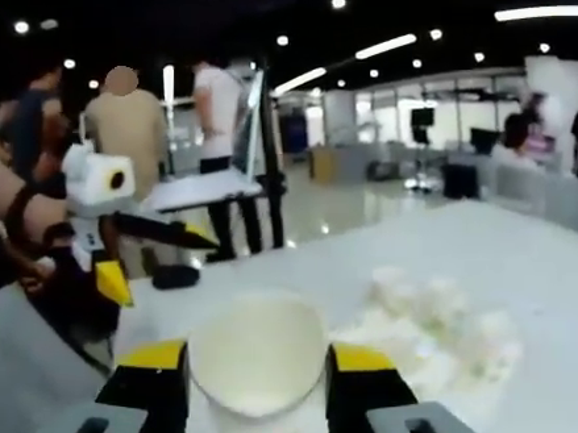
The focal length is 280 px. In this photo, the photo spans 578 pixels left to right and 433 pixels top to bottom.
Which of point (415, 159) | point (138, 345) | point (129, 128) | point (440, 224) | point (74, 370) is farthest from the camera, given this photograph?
point (415, 159)

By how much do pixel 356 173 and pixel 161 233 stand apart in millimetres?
5061

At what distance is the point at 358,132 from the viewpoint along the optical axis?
5.285m

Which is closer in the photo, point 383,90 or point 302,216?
point 302,216

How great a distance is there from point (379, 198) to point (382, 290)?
13.623 feet

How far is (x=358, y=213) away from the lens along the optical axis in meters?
3.504

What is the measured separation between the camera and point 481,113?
3.950 meters

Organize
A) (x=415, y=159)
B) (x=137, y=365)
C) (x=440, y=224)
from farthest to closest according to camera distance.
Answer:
(x=415, y=159), (x=440, y=224), (x=137, y=365)

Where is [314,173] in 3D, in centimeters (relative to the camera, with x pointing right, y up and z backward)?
(48.1, 81.9, -522.8)

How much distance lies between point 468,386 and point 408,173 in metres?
5.254

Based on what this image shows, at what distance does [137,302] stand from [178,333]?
0.134 m

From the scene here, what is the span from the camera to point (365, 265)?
21.06 inches

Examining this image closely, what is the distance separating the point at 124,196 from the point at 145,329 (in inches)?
7.97

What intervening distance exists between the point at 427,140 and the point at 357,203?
5.456 feet

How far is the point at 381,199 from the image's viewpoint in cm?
415.3

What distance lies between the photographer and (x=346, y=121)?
529.7cm

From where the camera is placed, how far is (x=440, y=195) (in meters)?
4.070

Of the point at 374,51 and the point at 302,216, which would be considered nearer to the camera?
the point at 302,216

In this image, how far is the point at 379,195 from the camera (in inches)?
171.30

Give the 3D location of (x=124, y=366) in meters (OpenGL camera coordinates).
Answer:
(-0.055, -0.052, -0.073)

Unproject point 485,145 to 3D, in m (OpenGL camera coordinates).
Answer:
(3.380, 1.198, -3.780)

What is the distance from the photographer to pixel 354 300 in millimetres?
419
